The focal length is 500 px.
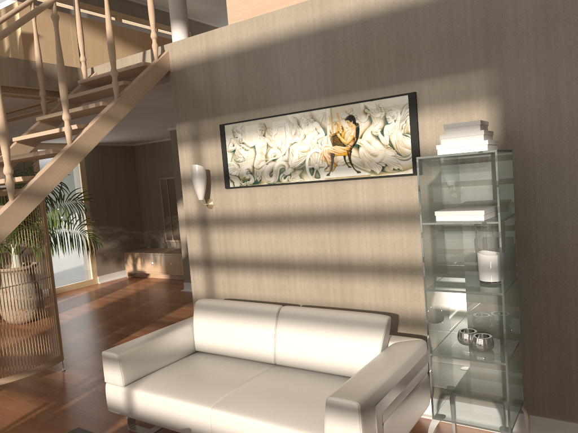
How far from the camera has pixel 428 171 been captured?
2479 mm

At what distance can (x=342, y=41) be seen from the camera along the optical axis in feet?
10.4

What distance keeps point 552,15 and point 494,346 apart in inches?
66.6

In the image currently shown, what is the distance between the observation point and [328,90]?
10.7ft

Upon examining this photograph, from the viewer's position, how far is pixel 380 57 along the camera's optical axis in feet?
10.0

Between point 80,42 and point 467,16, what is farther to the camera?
point 80,42

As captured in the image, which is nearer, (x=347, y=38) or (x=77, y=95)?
(x=347, y=38)

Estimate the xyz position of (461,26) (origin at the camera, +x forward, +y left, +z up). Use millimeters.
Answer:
(2781, -958, 1055)

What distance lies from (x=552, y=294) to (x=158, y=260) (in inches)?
269

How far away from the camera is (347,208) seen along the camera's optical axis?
3.30 metres

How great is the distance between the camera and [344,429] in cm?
217

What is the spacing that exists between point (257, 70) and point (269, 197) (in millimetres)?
906

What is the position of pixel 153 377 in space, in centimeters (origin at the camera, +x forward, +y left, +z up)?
(309, 84, -100)

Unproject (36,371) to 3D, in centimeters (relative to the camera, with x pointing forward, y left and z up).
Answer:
(417, 211, -129)

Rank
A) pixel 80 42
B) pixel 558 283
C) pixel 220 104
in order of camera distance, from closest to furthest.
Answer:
pixel 558 283, pixel 220 104, pixel 80 42

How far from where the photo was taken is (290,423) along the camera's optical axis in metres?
2.39

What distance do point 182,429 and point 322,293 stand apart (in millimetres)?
1263

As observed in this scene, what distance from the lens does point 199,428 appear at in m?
2.68

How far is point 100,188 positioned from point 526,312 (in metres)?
7.59

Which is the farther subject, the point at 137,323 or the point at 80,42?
the point at 137,323

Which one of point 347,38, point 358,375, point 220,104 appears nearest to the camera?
point 358,375

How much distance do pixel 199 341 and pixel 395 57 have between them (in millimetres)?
2271

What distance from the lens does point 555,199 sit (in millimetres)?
2619
